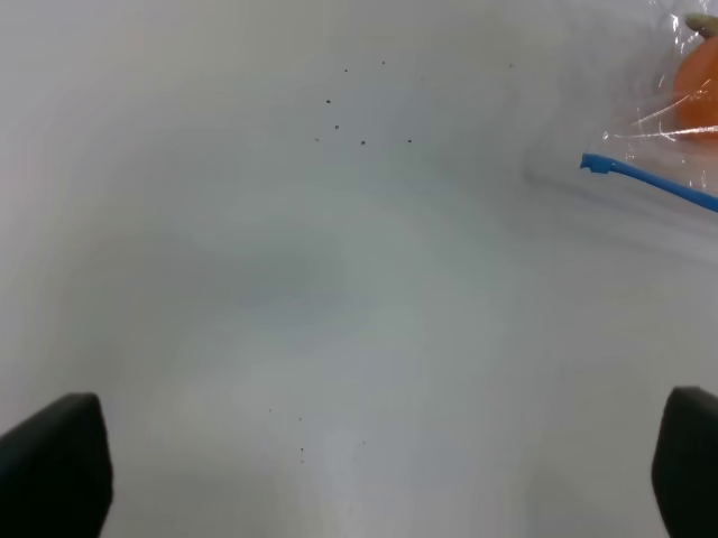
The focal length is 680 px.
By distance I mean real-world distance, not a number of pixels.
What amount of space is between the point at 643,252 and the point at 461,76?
19.4 cm

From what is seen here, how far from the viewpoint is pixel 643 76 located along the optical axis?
1.822ft

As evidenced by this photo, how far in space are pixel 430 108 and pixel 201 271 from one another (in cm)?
21.3

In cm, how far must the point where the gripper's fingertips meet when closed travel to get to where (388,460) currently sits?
28.2

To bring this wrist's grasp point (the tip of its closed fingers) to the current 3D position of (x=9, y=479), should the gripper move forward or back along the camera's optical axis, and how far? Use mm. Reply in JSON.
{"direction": "back", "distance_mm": 30}

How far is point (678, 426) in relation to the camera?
0.379 feet

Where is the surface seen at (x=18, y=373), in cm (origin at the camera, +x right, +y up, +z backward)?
(-21.1, -6.1, -41.7)

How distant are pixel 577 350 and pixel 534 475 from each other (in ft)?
0.293

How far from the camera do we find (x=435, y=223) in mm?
477

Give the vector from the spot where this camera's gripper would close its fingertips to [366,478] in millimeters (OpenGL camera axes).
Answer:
(-3, -86, -264)

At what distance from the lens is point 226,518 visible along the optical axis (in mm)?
373

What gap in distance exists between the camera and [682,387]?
16.72 inches

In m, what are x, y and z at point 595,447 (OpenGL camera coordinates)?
(0.134, -0.102, -0.401)

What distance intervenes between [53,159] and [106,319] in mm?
134

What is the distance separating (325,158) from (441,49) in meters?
0.142

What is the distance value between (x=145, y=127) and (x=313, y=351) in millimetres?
215

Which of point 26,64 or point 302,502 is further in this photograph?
point 26,64

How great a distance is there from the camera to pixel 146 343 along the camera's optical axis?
43.1 centimetres

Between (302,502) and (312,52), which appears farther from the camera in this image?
(312,52)

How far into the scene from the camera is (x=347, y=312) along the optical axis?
0.445m

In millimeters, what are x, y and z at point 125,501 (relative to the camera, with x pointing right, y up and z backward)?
(-132, -126, -377)

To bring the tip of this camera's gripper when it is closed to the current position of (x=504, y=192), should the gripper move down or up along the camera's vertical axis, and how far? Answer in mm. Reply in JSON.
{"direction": "up", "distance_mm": 88}

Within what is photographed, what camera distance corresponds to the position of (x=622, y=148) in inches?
20.21

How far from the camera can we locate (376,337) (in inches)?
17.20
